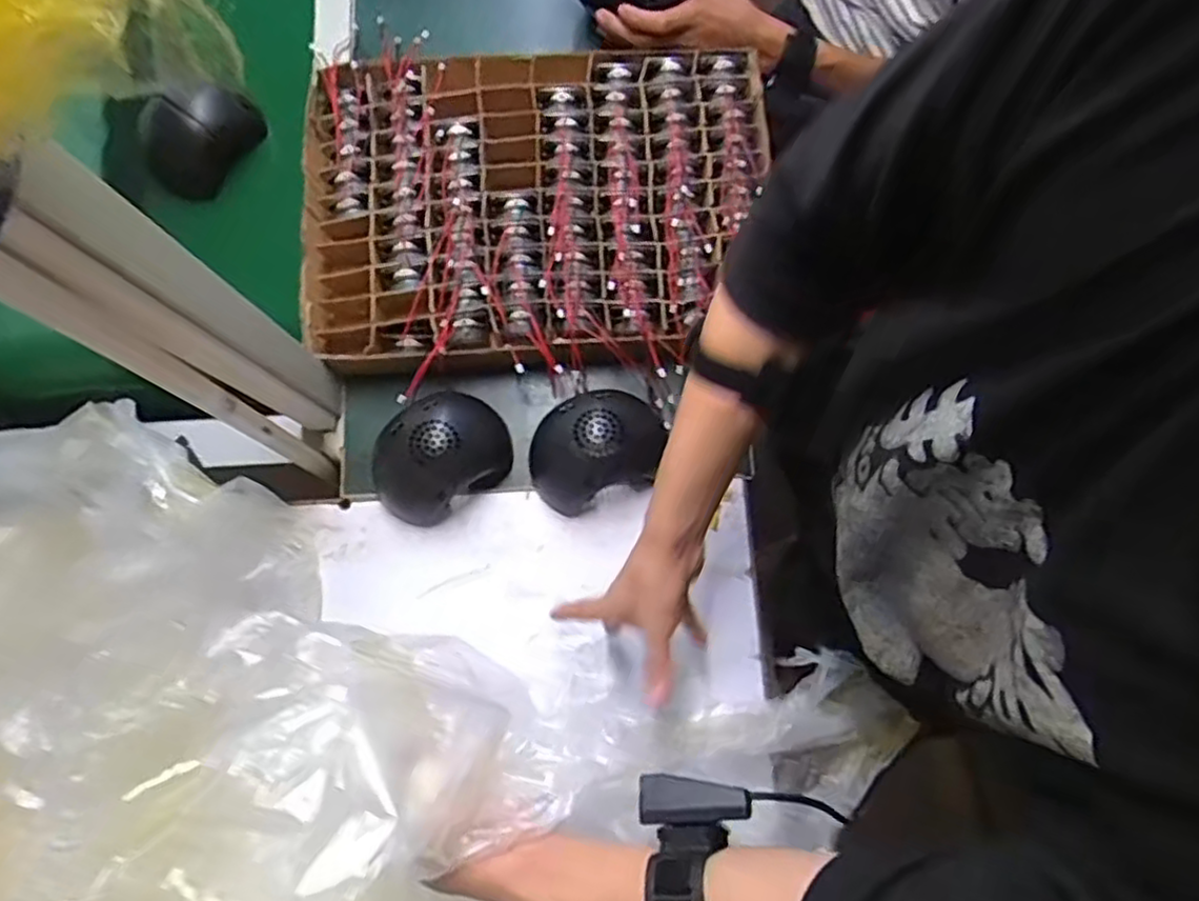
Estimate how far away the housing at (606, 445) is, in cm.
65.5
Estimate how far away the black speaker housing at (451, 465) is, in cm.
66.5
